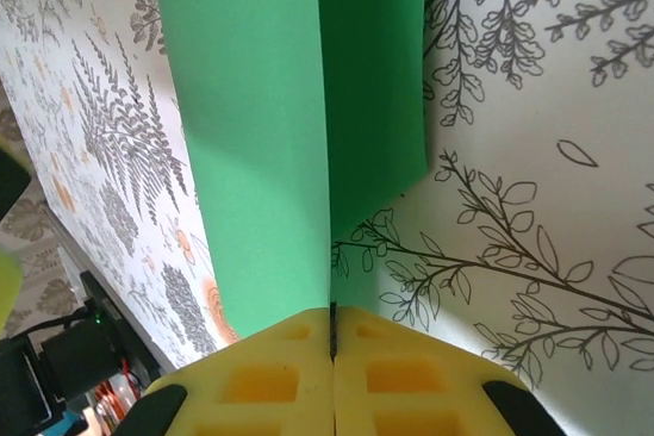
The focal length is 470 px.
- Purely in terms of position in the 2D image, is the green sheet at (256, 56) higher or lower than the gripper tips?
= higher
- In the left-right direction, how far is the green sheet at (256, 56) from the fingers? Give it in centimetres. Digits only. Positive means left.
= +1.5
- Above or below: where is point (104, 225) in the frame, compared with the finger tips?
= above
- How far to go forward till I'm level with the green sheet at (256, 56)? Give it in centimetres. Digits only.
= 2.0
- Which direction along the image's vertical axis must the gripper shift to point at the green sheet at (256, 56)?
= up
